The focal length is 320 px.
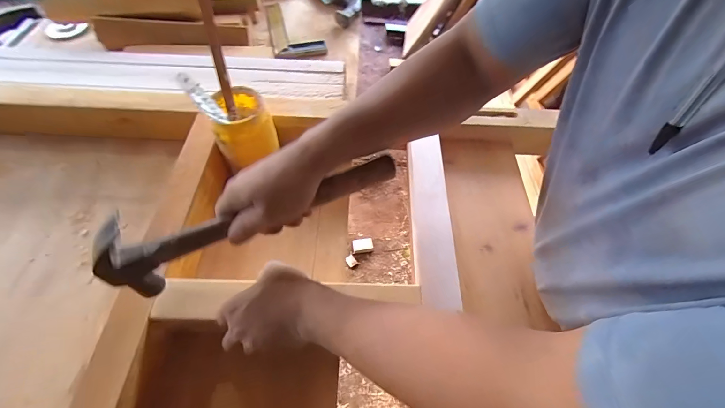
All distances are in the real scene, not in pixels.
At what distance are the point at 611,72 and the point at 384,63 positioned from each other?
77.81 inches

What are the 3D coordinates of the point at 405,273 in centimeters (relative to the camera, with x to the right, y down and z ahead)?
(18.6, 30.0, 138.8)

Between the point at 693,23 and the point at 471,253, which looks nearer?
the point at 693,23

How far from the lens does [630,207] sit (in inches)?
8.98

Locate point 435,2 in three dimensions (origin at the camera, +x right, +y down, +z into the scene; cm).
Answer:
(45.1, -124.9, 198.4)

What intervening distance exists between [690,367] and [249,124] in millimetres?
482

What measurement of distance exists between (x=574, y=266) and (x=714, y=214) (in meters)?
0.162

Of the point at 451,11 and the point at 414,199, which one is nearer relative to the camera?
the point at 414,199

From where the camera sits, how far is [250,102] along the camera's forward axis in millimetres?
538

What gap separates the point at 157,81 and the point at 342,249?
0.493 metres

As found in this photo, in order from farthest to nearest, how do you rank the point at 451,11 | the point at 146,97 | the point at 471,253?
the point at 451,11 → the point at 146,97 → the point at 471,253

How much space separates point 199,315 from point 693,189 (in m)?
0.457

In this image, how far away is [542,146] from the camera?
2.002ft

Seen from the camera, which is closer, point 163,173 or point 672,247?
point 672,247

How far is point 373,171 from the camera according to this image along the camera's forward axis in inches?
15.22

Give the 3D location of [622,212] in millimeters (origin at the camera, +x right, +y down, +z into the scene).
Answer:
(193, 6, 238)

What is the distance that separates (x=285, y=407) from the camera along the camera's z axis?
1.359ft

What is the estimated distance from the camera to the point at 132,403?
0.347 meters

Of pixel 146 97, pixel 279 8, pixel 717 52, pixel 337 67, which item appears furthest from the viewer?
pixel 279 8

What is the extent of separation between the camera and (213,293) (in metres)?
0.401

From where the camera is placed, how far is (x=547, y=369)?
19.3 centimetres

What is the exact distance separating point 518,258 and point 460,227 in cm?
9.5

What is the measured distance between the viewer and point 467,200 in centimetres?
53.3
